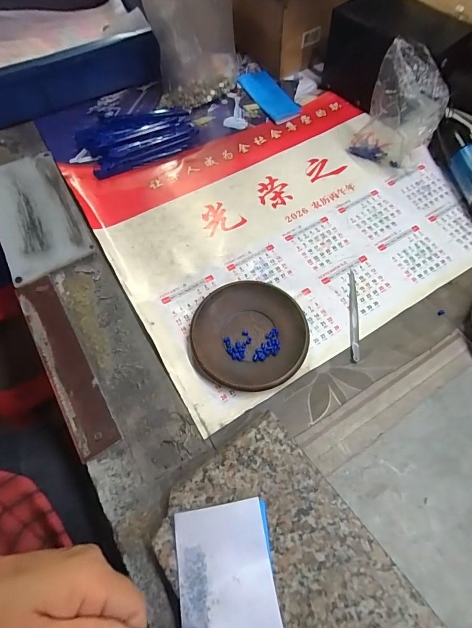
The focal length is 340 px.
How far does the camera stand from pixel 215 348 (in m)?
0.330

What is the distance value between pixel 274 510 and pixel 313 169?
403mm

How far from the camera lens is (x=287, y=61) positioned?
1.732 ft

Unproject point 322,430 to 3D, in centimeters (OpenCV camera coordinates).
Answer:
(7.8, 10.6, 30.4)

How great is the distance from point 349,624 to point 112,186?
0.498m

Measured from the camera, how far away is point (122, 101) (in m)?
0.537

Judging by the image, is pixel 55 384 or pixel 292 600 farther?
pixel 55 384

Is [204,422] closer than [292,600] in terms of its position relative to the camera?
No

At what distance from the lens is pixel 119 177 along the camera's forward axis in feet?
1.487

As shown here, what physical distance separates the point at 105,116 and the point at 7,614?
576mm

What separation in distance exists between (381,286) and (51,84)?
535mm

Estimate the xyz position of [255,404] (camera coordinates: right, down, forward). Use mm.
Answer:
(18, 84, 311)

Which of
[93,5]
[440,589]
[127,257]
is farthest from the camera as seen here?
[93,5]

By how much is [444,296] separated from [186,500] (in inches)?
12.78

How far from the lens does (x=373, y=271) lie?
37.6 cm

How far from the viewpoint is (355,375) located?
325mm

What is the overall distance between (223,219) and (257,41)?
35.1cm

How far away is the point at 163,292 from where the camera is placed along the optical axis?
1.210 feet

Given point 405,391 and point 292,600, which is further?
point 405,391

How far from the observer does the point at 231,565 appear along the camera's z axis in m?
0.240

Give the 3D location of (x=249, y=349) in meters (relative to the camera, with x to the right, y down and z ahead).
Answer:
(0.013, 0.036, 0.335)

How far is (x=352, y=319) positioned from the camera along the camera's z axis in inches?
13.76

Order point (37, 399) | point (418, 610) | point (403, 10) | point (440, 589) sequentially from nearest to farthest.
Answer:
1. point (418, 610)
2. point (440, 589)
3. point (403, 10)
4. point (37, 399)
